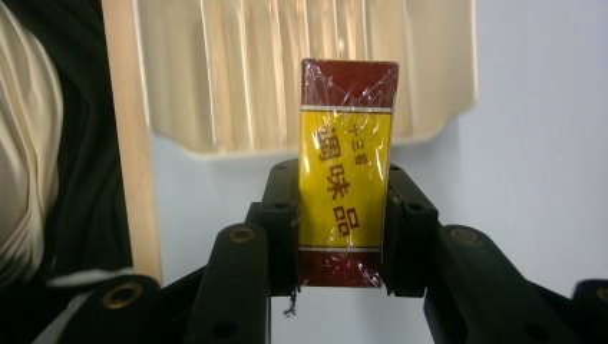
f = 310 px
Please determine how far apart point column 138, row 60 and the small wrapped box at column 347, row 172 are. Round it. ~30 cm.
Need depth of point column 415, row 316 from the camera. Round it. ~32 cm.
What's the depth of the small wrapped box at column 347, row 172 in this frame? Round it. ~8 cm.
